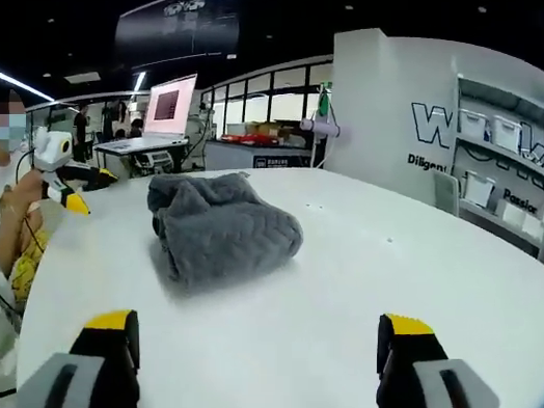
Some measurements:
[request] The spot at pixel 142,83 or the spot at pixel 204,301: which one is nearer the camera? Tell me briefly.
[reply] Going with the spot at pixel 204,301.
[request] Let me check the distance from the spot at pixel 142,83 to the spot at pixel 279,290. Tell me briefly.
[reply] ~6071 millimeters
[request] Is it the spot at pixel 119,261 or the spot at pixel 199,304 that's closer to the camera? Answer in a sentence.
[reply] The spot at pixel 199,304 is closer to the camera.
[request] Checking: how far is the spot at pixel 279,290 from my camera right now? Tell me briefly.
[reply] Maybe 249 millimeters.
[request] what is distance between the spot at pixel 234,320 and the spot at pixel 270,282
Tell me briefly.
[reply] Around 77 millimeters.
[request] For this photo, is the spot at pixel 270,282 or the spot at pixel 234,320 closer to the camera? Answer in a sentence.
[reply] It's the spot at pixel 234,320.
